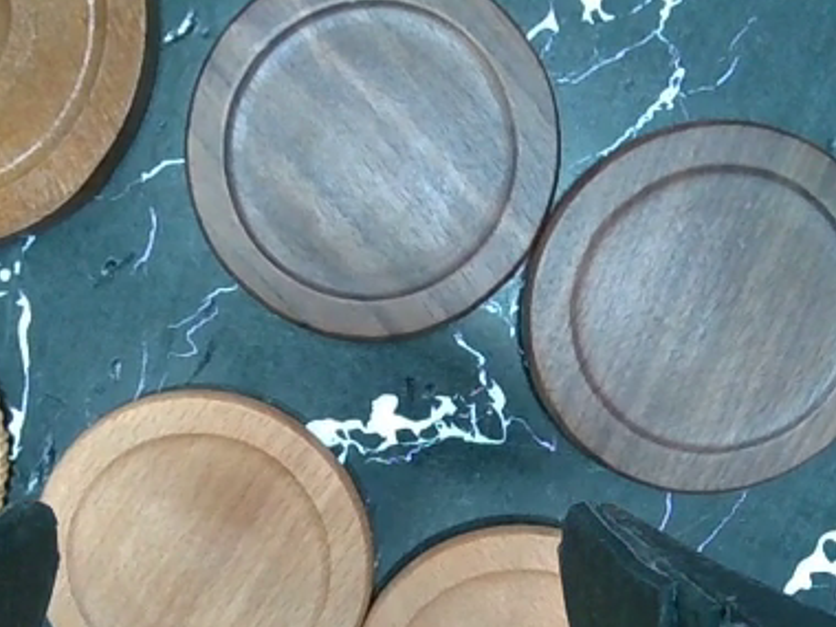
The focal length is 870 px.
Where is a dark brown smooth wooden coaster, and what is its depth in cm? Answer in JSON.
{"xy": [711, 295], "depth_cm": 20.8}
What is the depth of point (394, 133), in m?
0.206
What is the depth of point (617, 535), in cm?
12.4
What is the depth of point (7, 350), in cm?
22.6
